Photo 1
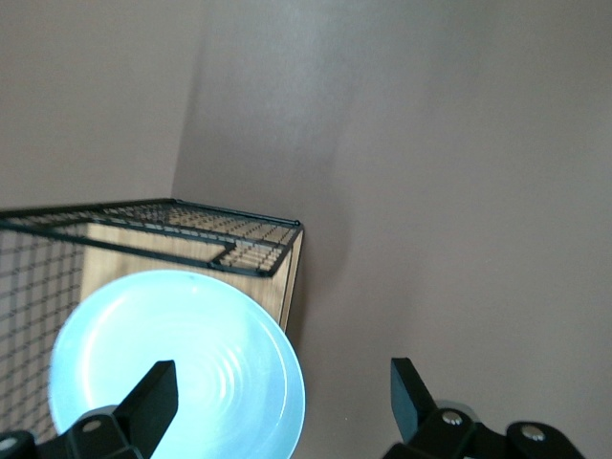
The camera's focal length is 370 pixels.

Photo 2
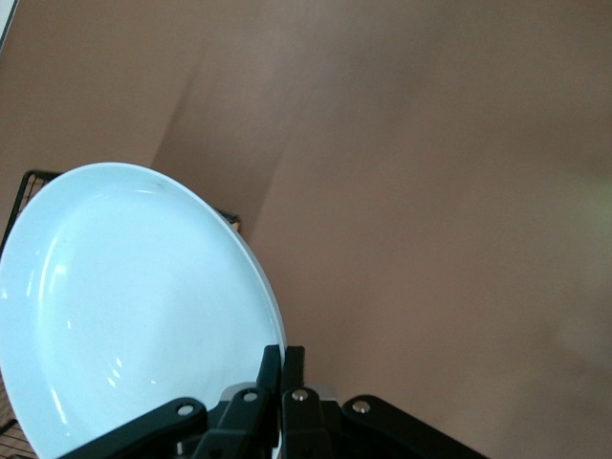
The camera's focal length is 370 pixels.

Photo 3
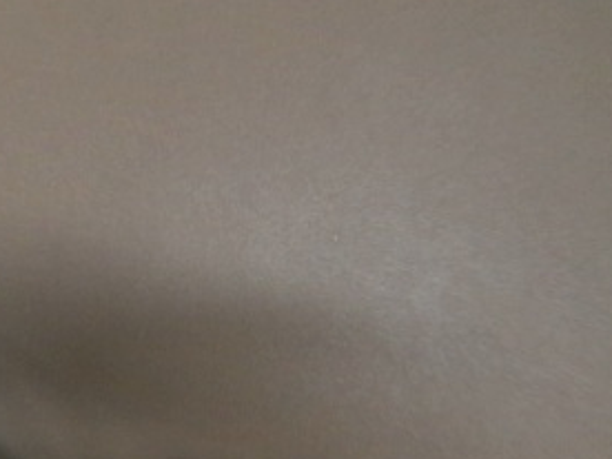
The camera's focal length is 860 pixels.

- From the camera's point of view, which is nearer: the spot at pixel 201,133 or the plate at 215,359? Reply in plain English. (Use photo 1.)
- Looking at the spot at pixel 201,133 and the plate at 215,359, what sits nearer the lens is the plate at 215,359.
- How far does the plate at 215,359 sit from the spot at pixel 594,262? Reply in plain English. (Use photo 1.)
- The segment joining the spot at pixel 594,262 and the plate at 215,359 has a length of 42.4cm.
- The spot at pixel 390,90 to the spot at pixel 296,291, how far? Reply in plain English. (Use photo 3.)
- A straight line from the spot at pixel 390,90 to the spot at pixel 296,291 would be 7.0cm long.
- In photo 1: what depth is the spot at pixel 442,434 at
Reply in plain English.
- Seen from the camera, the spot at pixel 442,434 lies at a depth of 9.7cm.
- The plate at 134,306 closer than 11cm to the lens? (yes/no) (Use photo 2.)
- No
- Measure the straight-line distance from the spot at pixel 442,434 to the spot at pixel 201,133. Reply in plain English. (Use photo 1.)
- Straight-line distance, the spot at pixel 442,434 to the spot at pixel 201,133: 38.9cm.
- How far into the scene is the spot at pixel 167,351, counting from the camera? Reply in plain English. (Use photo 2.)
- The spot at pixel 167,351 appears at a camera distance of 19.6cm.
